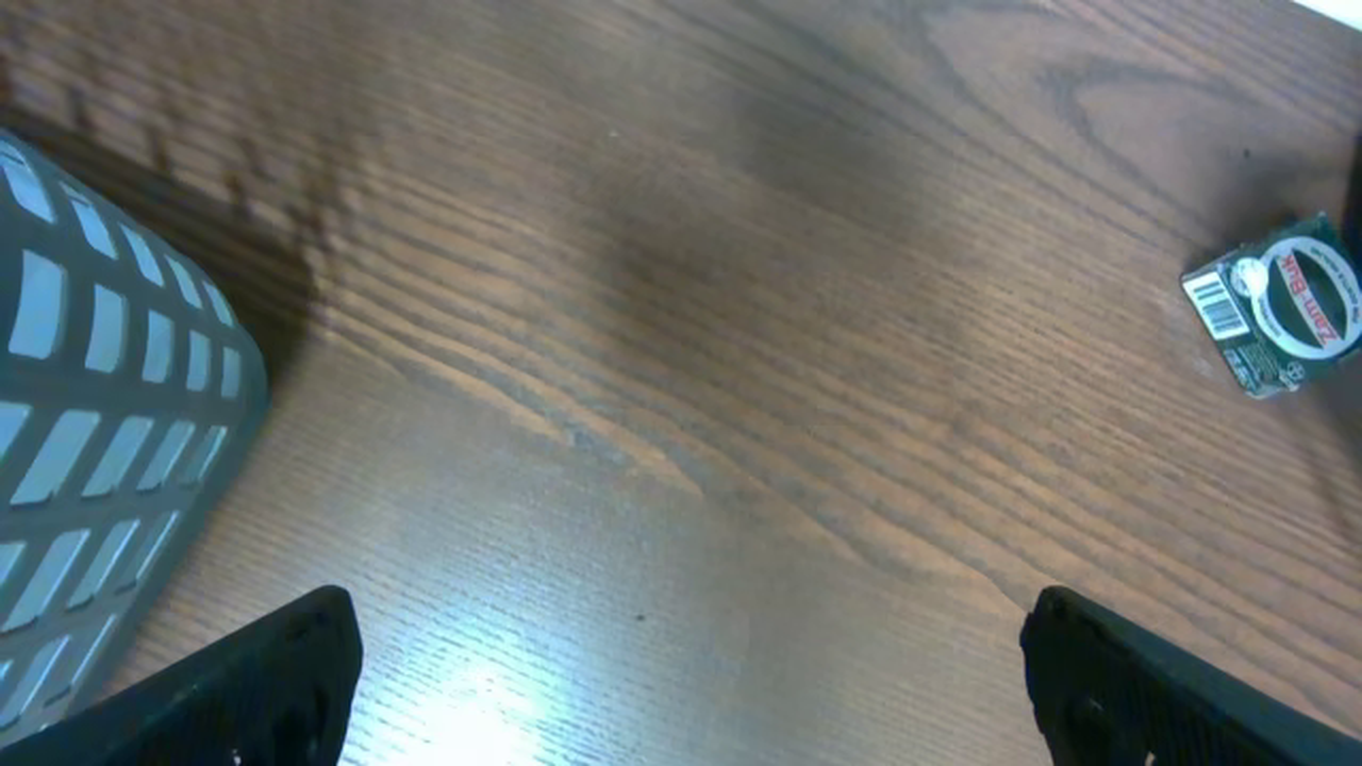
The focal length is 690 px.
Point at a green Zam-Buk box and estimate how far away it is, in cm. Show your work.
Position in the image: (1273, 296)
Edges: (1253, 244), (1322, 374)
Span in the image = √((1322 - 1253)² + (374 - 244)²) = 147 px
Actual span ≈ 6.5 cm
Distance from the camera = focal length × actual span / span in the image = 690 × 6.5 / 147 = 30.5 cm
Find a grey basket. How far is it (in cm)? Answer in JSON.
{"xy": [135, 396], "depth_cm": 18.5}
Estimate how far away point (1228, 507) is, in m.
0.317
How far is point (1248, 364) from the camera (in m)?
0.317
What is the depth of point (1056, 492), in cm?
31.0
